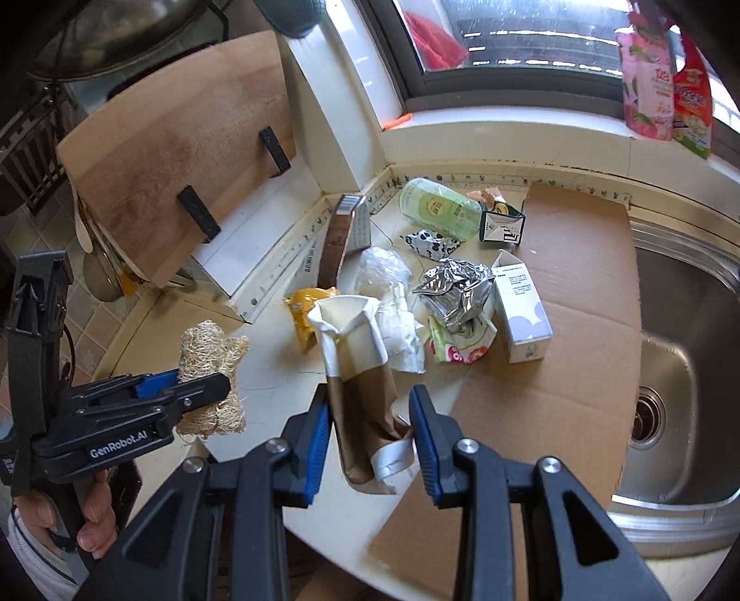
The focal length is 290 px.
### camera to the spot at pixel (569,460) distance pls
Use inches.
6.2 inches

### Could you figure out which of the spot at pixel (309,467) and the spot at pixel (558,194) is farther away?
the spot at pixel (558,194)

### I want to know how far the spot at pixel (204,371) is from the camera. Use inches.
6.7 inches

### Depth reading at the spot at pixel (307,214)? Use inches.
18.8 inches

